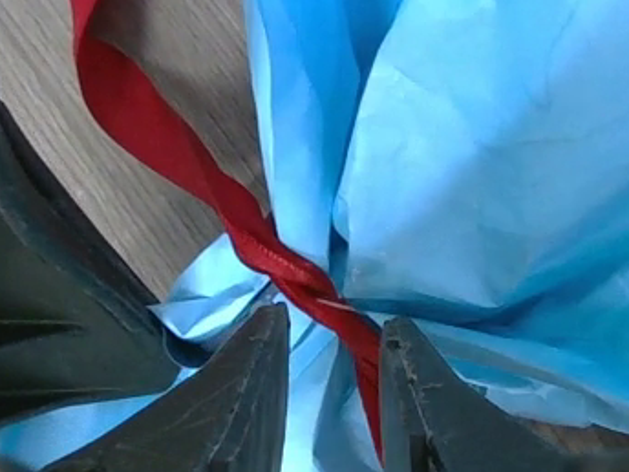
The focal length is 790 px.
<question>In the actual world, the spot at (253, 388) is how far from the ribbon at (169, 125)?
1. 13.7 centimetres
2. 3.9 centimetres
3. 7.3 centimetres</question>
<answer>1</answer>
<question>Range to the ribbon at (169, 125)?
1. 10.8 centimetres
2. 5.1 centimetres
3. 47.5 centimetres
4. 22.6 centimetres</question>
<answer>4</answer>
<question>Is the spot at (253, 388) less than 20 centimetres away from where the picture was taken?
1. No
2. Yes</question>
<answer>2</answer>
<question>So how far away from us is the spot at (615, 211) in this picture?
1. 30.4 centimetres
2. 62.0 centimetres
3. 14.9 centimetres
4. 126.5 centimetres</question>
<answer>3</answer>
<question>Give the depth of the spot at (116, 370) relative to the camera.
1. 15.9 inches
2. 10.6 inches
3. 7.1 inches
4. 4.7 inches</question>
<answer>3</answer>
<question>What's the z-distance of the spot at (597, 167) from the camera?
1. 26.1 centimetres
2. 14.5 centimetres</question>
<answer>2</answer>
